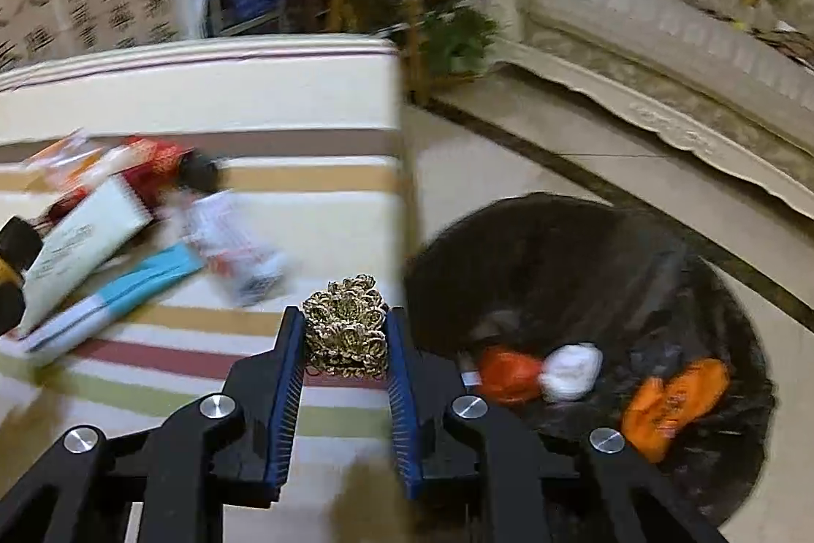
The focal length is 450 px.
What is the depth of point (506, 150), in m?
1.30
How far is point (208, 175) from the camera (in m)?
0.23
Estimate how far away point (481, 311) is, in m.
0.37
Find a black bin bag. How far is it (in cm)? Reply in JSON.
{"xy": [587, 267], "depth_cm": 33.8}
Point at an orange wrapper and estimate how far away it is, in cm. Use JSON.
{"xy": [671, 397], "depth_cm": 23.5}
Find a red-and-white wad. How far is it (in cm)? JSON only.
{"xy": [535, 373], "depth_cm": 30.1}
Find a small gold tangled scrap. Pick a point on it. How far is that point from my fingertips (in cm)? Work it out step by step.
Where the fingertips would meet: at (350, 336), depth ≈ 12.9 cm
Small gold tangled scrap: at (345, 332), depth ≈ 11.5 cm
Forward = object depth − fingertip depth = 11.5 − 12.9 = -1.4 cm
Right of the fingertips ≈ -0.1 cm
Down from the fingertips ≈ -0.5 cm
Total distance = √(forward² + right² + down²) = √((-1.4)² + (-0.1)² + (-0.5)²) = 1.5 cm
